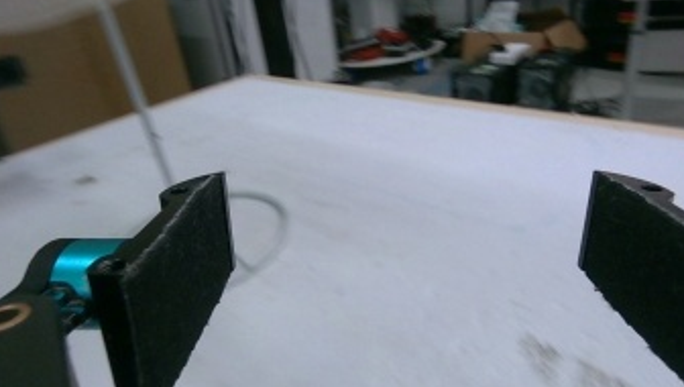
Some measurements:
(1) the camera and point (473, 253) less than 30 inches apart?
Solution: yes
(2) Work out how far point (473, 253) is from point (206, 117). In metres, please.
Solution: roughly 0.462 metres
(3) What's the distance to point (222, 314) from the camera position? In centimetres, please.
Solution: roughly 27.2 centimetres
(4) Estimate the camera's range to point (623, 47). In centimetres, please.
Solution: roughly 245.2 centimetres
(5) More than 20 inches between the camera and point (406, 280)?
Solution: no
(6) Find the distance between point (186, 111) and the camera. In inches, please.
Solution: roughly 26.4 inches
